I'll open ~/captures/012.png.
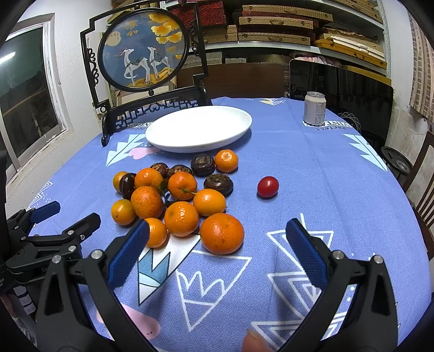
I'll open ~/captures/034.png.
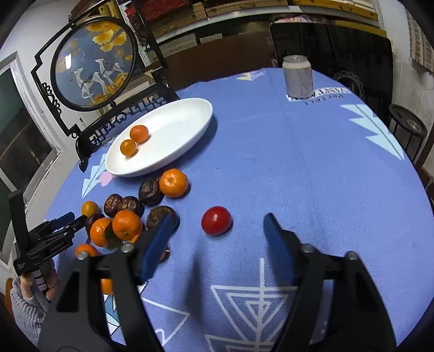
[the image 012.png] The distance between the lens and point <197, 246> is 17.4 cm.
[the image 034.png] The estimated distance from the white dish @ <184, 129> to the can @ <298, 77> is 26.1 cm.
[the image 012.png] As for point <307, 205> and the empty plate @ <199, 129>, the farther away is the empty plate @ <199, 129>.
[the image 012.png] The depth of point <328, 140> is 32.8 cm.
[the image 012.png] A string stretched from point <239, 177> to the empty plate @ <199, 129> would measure 20.5 cm.
